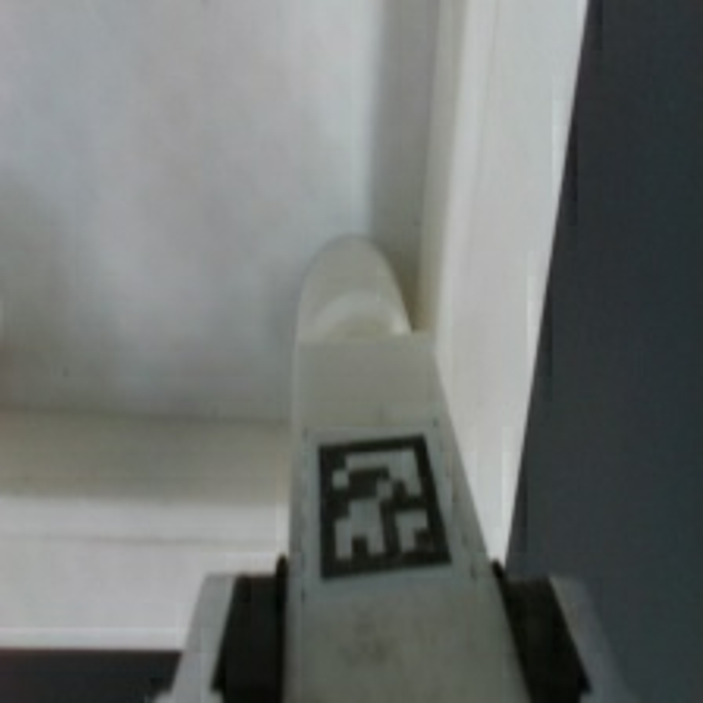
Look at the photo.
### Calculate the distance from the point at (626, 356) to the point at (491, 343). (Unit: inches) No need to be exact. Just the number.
3

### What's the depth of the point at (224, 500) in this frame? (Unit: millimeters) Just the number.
132

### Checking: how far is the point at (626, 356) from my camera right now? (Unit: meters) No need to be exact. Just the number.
0.17

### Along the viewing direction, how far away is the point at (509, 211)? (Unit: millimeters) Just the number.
120

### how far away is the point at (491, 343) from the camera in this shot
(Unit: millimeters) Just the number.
128

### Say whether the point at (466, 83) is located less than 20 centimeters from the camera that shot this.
Yes

